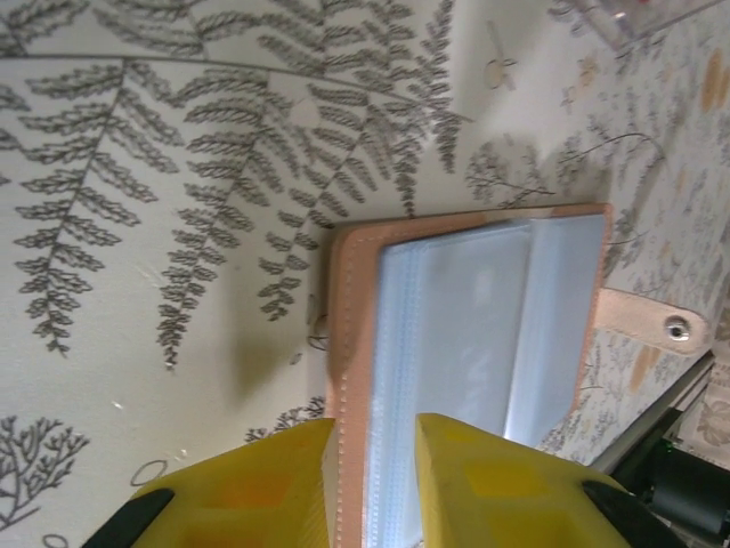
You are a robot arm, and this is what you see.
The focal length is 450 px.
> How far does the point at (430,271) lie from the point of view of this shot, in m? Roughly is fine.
0.12 m
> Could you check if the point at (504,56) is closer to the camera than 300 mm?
yes
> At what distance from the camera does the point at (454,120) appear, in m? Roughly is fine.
0.12 m
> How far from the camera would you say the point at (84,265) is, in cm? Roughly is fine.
7 cm
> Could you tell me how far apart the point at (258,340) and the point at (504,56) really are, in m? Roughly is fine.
0.11 m
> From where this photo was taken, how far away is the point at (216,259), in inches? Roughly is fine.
3 in
